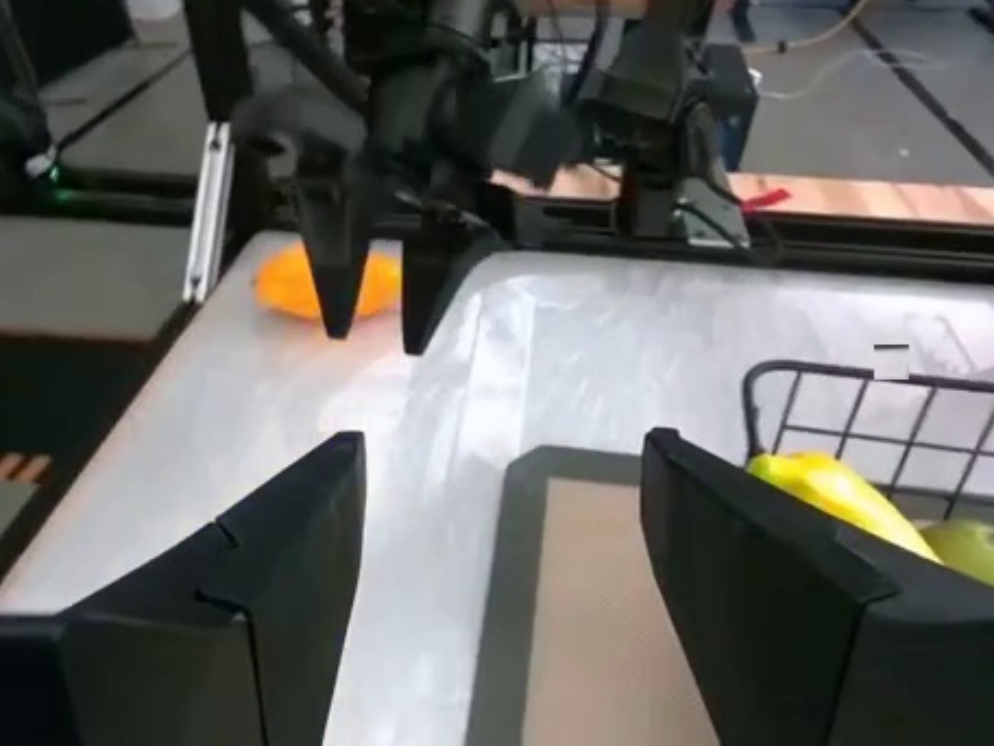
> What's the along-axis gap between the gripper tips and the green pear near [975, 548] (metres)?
0.138 m from the fingertips.
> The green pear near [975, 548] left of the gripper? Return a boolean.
false
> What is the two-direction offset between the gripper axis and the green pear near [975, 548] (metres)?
It's 0.198 m to the right and 0.118 m down.
